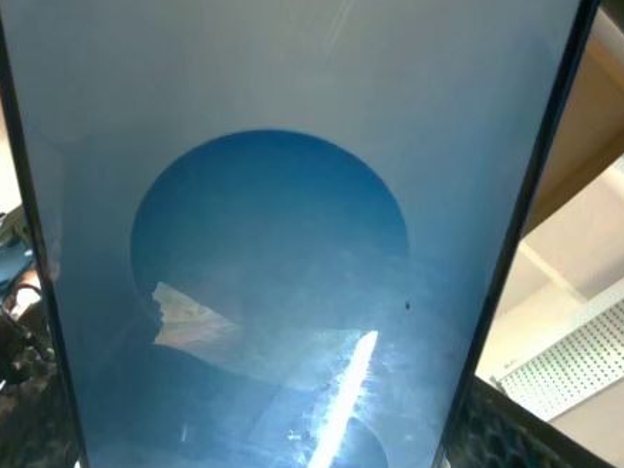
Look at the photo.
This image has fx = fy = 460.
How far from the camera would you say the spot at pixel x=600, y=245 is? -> 2.042 metres
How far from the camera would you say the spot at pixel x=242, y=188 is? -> 0.072 metres
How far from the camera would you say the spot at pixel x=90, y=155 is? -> 0.069 metres
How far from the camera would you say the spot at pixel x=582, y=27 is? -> 0.064 metres
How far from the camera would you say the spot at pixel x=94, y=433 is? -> 0.091 metres
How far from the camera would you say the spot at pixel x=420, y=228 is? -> 0.076 metres
